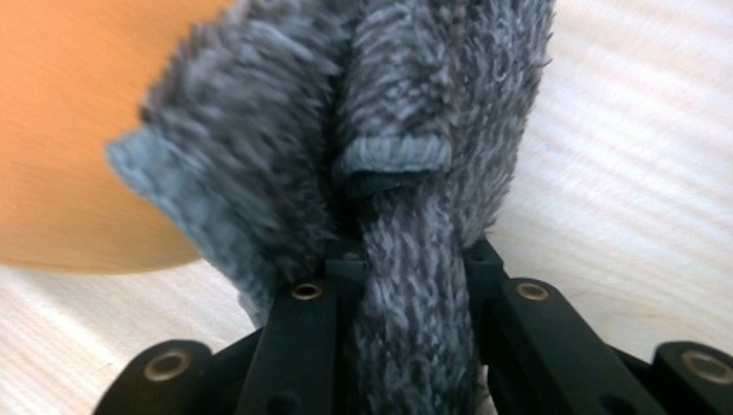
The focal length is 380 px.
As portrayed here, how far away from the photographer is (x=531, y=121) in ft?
0.41

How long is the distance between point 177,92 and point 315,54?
27 mm

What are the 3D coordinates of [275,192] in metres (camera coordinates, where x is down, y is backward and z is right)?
(-0.003, -0.074, -0.018)

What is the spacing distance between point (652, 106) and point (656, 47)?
0.02 metres

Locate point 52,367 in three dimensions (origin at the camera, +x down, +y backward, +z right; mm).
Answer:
(56, -130, -109)

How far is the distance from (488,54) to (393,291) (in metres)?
0.05

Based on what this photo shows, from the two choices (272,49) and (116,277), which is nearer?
(272,49)

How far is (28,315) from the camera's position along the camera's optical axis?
134mm

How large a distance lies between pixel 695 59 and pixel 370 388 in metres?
0.15

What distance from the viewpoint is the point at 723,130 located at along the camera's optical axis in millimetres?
120

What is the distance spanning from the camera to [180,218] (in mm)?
68

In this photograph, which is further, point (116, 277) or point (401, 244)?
point (116, 277)

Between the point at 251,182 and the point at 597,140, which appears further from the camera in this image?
the point at 597,140

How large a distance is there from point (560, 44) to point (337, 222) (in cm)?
10.5

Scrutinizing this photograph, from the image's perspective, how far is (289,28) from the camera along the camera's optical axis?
0.07 m

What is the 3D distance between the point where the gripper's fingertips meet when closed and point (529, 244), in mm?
45

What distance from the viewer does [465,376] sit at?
0.07m

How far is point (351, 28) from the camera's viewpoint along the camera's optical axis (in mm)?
75

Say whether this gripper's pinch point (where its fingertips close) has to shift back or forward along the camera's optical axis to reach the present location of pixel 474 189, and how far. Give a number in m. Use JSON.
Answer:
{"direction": "back", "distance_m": 0.031}

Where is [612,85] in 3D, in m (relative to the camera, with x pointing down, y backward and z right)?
(-0.041, -0.126, 0.083)

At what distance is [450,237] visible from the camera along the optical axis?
7.6 cm

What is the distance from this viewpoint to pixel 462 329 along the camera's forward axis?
0.07 m

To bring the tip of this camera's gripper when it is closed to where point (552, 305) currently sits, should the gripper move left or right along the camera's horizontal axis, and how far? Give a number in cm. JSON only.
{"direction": "right", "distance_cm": 2.5}

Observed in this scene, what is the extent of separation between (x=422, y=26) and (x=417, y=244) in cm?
4.2

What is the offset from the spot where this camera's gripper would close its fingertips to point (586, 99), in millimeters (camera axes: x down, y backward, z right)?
(-43, -13, 66)
